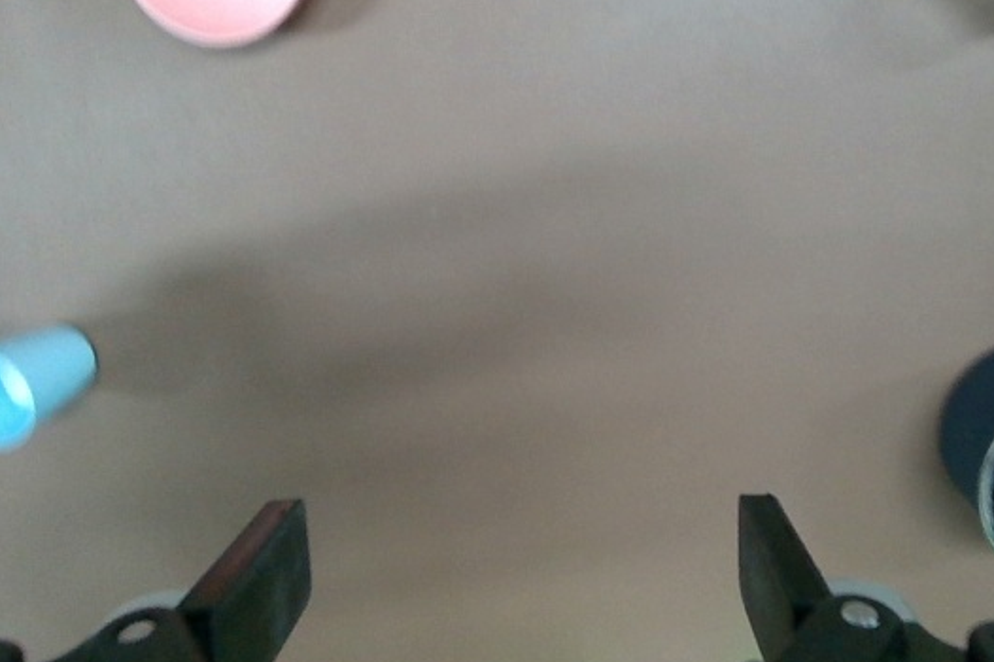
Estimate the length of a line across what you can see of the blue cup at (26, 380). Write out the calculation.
Real size ≈ 6.9 cm
Endpoints: (16, 335), (37, 425)
Apparent size = √((37 − 16)² + (425 − 335)²) = 92 px
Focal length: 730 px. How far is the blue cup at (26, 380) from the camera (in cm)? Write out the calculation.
Depth = focal length × real size ÷ apparent size = 730 × 6.9 ÷ 92 = 54.8 cm
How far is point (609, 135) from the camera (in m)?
0.539
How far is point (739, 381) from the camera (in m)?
0.578
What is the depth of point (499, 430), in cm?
60.1
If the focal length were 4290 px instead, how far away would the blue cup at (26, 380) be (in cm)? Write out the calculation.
Depth = focal length × real size ÷ apparent size = 4290 × 6.9 ÷ 92 = 321.8 cm
